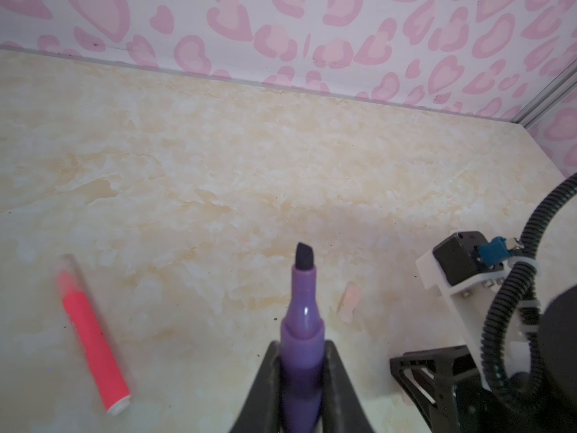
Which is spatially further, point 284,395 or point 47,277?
point 47,277

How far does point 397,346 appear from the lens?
25.4cm

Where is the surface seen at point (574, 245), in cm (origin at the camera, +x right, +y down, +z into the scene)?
(49.0, 4.6, 39.1)

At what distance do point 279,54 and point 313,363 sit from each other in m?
0.475

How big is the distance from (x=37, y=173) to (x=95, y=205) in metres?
0.073

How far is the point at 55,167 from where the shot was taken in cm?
28.2

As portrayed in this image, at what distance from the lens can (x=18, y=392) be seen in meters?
0.188

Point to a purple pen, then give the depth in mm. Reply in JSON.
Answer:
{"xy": [302, 300], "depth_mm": 69}

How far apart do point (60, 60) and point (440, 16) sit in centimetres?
60.6

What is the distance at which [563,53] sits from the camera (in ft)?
1.572

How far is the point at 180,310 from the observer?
23.3cm

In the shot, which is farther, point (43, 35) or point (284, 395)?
point (43, 35)

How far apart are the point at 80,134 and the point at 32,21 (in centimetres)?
20.4

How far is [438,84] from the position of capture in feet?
1.671

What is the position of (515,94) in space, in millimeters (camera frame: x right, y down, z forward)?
(542, -271, 549)

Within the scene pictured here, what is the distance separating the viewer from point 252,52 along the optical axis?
42.4cm

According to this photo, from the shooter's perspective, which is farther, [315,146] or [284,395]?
[315,146]

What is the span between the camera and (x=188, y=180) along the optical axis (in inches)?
12.08
